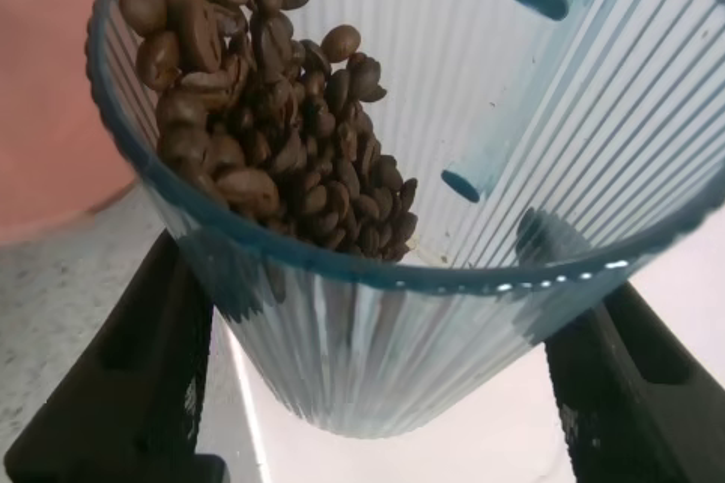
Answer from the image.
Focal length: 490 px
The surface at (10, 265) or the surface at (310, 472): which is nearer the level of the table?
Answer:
The surface at (10, 265).
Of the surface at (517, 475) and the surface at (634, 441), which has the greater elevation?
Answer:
The surface at (517, 475).
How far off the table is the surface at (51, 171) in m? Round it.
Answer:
0.06 metres.
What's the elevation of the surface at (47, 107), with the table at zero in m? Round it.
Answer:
0.05 metres.
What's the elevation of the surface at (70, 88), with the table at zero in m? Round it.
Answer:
0.05 metres.
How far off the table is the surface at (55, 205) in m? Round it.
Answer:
0.07 metres.
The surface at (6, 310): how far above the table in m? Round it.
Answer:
0.00 metres.
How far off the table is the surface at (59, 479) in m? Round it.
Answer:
0.10 metres.
